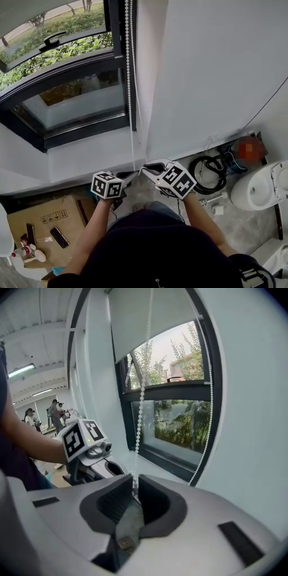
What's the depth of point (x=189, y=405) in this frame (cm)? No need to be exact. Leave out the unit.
58
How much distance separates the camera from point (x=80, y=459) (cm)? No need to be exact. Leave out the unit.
12
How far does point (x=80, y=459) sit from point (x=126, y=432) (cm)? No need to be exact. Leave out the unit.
81
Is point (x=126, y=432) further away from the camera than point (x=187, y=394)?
yes
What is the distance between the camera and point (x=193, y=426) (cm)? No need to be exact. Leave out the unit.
61
